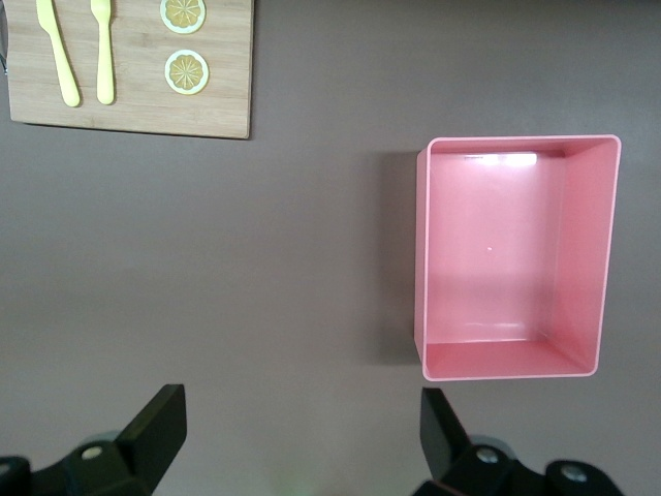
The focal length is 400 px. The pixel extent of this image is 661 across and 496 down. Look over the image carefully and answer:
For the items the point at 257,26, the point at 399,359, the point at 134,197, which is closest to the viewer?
the point at 257,26

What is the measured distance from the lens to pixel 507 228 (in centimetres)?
60.7

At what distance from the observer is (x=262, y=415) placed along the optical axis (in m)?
0.654

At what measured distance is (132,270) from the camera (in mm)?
611

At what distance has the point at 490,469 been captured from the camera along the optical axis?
98mm

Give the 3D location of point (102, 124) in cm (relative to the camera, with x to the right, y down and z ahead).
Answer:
(-33.0, -17.9, 56.8)

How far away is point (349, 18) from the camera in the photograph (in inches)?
21.78

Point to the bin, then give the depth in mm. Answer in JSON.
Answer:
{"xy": [506, 258], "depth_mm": 615}

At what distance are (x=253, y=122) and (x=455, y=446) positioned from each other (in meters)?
0.542

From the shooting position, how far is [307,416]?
0.655 m

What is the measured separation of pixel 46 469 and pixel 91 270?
23.15 inches

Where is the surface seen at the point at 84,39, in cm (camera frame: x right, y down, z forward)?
(-34.5, -29.1, 54.9)

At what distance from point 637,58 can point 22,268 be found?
0.961 m

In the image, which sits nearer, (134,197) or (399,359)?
(134,197)

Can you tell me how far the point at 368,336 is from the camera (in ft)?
2.078

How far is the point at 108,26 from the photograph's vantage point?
0.546 metres

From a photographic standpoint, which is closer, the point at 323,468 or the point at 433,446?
the point at 433,446

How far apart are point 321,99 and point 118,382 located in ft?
1.797
